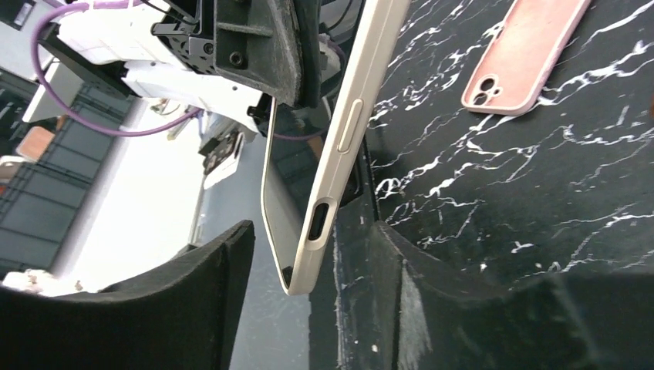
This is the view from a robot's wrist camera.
The fingertips would draw even with the empty pink phone case at column 524, row 54 after a forward move of 24 centimetres.
In the left-right direction, the empty pink phone case at column 524, row 54 is displaced from the claw by 21 centimetres right.
